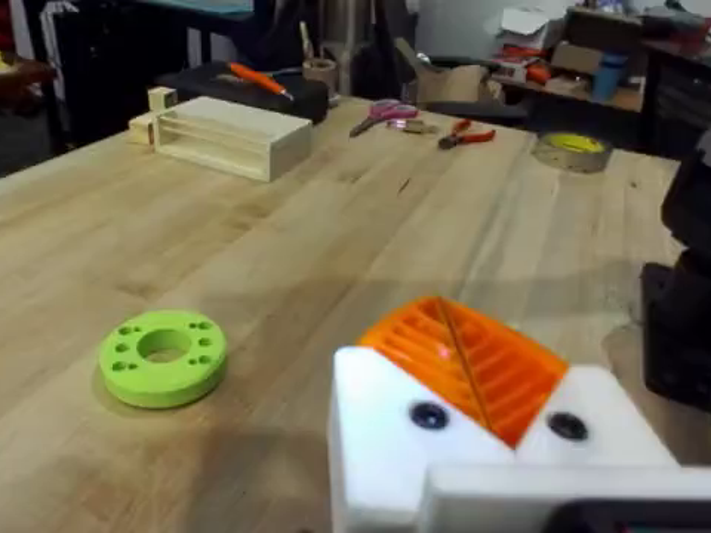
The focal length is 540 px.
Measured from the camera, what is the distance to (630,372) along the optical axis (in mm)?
443

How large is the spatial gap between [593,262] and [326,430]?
14.40 inches

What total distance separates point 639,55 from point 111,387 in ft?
7.536

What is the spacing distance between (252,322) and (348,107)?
634 millimetres

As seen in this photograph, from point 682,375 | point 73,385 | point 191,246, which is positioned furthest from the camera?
point 191,246

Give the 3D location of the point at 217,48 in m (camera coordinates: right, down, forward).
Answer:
(-0.653, -1.027, 2.502)

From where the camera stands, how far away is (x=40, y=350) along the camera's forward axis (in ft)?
1.264

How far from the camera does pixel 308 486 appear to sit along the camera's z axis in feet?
1.047

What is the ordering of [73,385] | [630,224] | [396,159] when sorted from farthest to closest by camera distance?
1. [396,159]
2. [630,224]
3. [73,385]

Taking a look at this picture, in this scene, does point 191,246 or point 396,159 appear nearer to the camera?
point 191,246

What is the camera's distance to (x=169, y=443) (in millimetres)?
331

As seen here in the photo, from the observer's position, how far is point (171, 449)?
328 millimetres

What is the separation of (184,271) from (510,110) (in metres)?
0.988

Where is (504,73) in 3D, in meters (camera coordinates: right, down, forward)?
(0.562, -0.736, 2.119)

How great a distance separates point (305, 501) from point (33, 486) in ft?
0.516

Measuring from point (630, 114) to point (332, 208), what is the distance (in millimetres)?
1755

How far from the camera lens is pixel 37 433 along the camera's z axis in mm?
324

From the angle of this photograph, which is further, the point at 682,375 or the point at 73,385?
the point at 682,375

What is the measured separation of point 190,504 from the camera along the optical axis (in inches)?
11.78

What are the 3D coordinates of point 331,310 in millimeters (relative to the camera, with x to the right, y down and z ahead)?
(-22, 38, 466)

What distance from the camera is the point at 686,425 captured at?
401 millimetres

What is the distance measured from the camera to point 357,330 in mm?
446

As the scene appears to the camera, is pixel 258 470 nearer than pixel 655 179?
Yes
